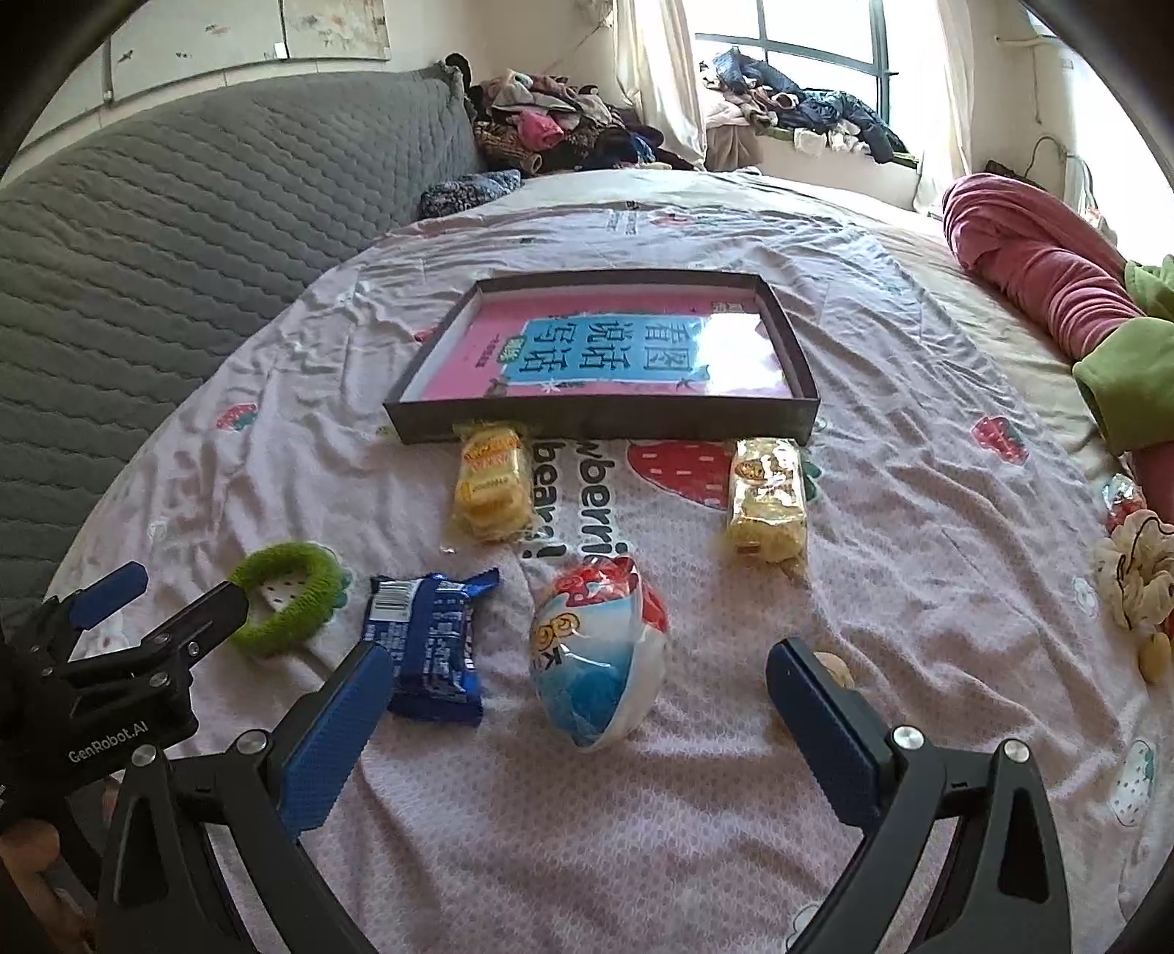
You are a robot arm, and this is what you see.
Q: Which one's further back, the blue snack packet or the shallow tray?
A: The shallow tray, I'd say.
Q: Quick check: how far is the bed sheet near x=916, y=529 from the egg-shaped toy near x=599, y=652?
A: Best guess: 205 millimeters.
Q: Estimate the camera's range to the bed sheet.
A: Roughly 209 millimeters.
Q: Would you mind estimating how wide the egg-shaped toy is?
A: roughly 52 millimeters
